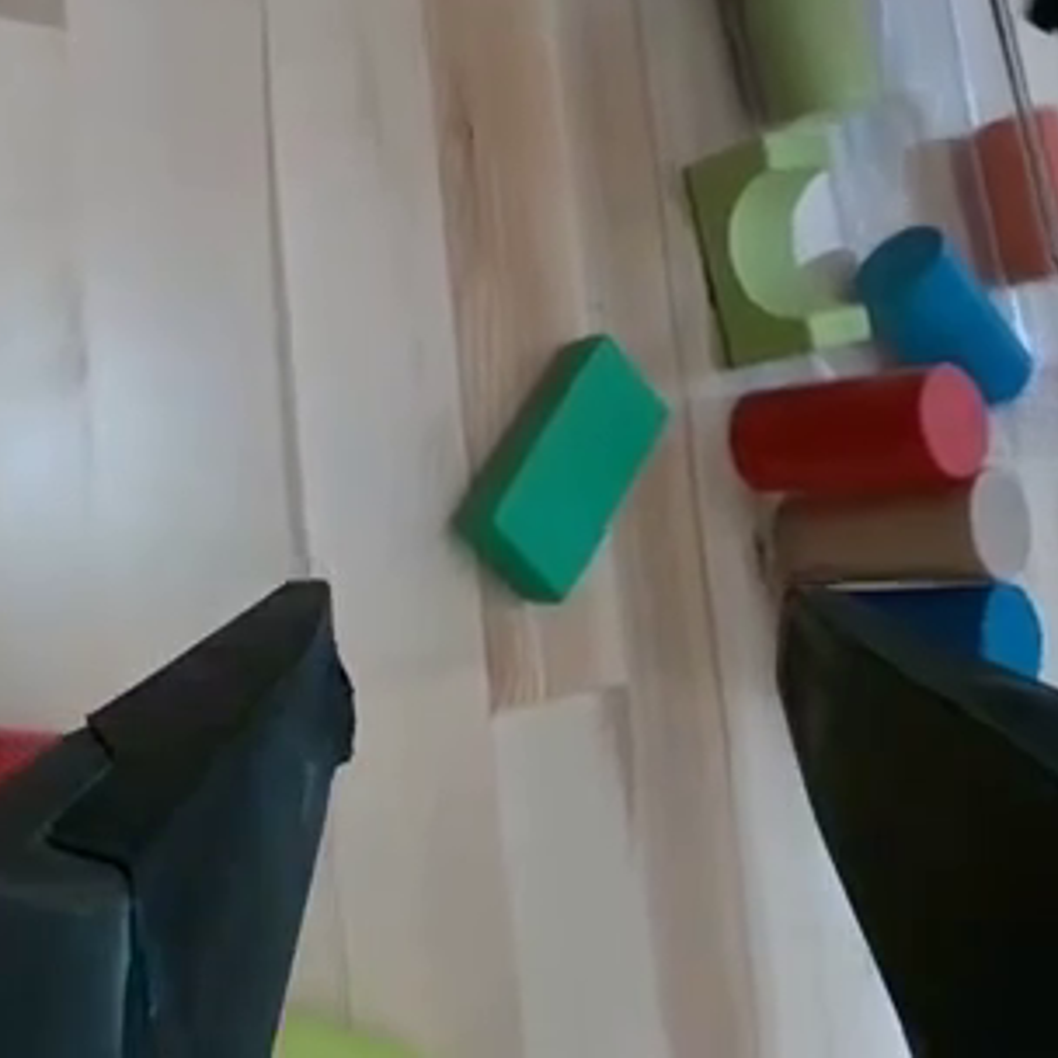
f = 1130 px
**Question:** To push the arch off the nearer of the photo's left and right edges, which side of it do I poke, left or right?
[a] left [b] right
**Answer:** a

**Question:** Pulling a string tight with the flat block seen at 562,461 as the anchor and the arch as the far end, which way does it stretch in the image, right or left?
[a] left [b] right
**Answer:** b

